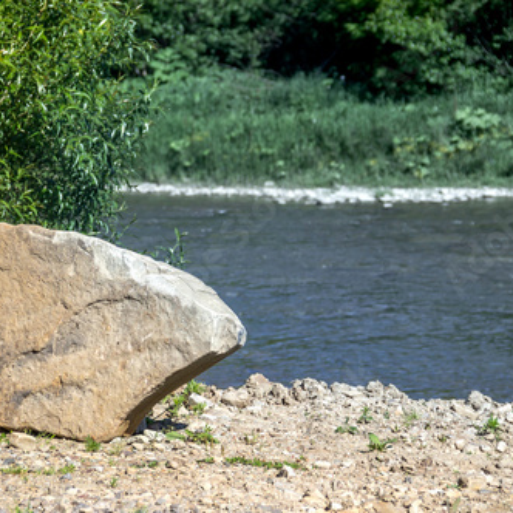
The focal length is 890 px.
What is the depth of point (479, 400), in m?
5.61
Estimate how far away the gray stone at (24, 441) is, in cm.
443.0
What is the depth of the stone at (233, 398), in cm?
544.3
